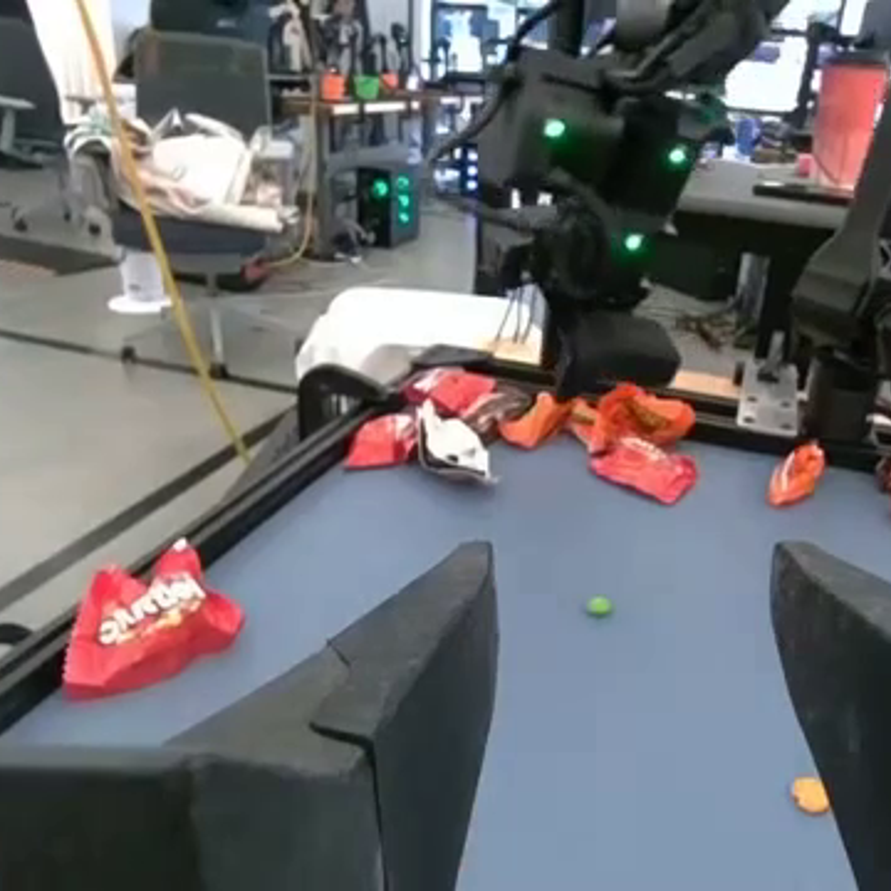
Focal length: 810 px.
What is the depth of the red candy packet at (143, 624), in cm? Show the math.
True size ≈ 5.5 cm
Endpoints: (124, 572), (163, 679)
Size in pixels = sqrt((163 - 124)^2 + (679 - 572)^2) = 114 px
Distance from the camera = focal length * true size / size in pixels = 810 * 5.5 / 114 = 39.1 cm
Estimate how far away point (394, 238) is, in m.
4.941
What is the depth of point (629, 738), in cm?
36.9
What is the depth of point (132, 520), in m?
2.075
